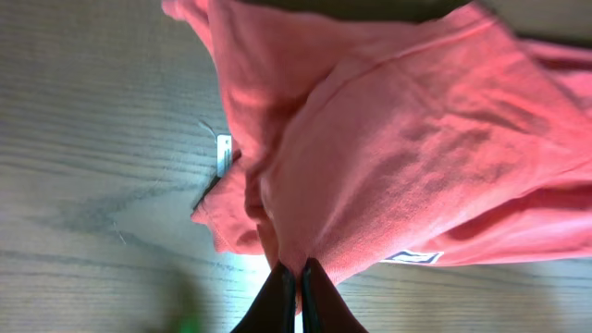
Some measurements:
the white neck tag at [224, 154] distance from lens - 8.5 inches.
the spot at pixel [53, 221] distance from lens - 8.7 inches.
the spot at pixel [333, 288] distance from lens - 2.8 inches.
